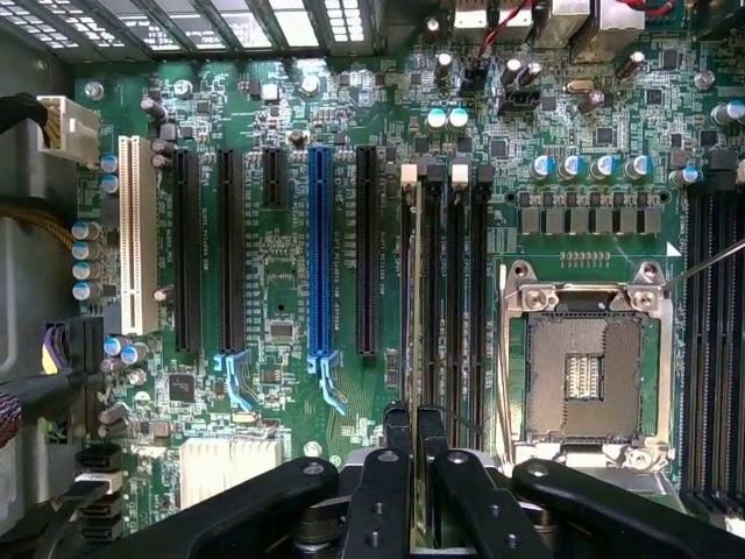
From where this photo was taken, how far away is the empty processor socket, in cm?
20.1 cm

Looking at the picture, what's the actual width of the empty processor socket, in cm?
4.8 cm

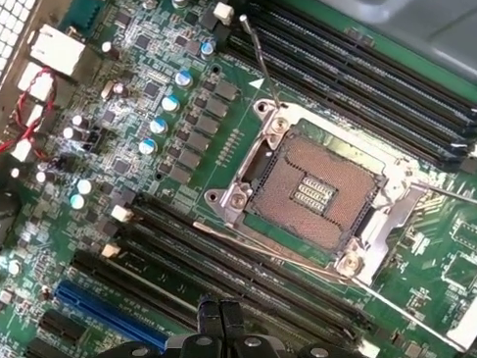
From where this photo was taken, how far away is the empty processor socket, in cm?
21.0 cm

